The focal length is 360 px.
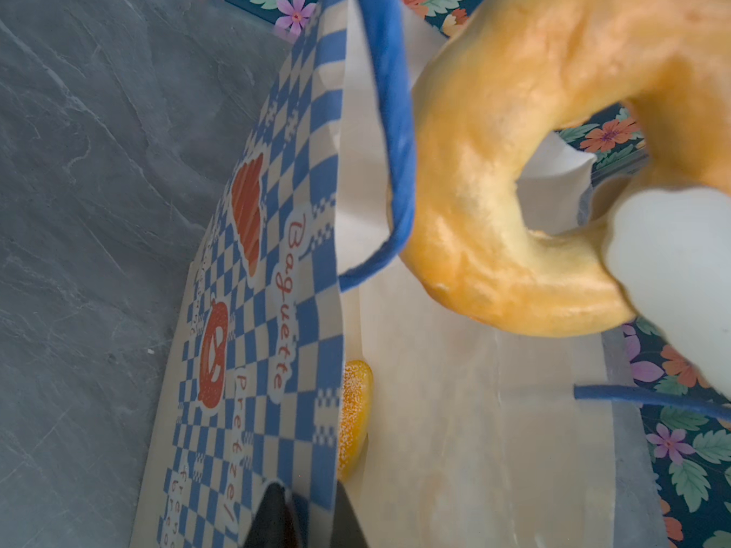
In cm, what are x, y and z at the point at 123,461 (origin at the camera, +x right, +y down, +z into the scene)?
(-19.2, 14.0, 25.9)

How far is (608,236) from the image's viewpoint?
4.24 inches

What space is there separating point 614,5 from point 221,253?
0.145 metres

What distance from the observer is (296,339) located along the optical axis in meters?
0.089

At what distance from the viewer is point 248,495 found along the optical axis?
99 millimetres

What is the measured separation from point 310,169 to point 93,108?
1.196ft

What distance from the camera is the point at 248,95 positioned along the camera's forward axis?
0.435 m

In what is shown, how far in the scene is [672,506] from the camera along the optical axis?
71.8 centimetres

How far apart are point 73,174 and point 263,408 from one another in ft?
1.091

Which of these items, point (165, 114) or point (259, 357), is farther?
point (165, 114)

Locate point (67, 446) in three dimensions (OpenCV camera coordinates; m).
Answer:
(-0.227, 0.123, 0.242)

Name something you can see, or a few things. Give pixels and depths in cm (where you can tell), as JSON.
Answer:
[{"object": "checkered paper bag", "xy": [259, 304], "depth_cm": 11.3}, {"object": "pastry", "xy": [354, 417]}]

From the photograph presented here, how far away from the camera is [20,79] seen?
29.9 cm

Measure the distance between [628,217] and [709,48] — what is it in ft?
0.112

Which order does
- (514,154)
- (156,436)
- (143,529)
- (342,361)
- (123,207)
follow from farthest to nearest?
(123,207)
(156,436)
(143,529)
(514,154)
(342,361)

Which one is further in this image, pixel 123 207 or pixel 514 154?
pixel 123 207

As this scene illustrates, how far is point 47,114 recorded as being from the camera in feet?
0.995

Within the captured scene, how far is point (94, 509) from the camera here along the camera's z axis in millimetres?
240
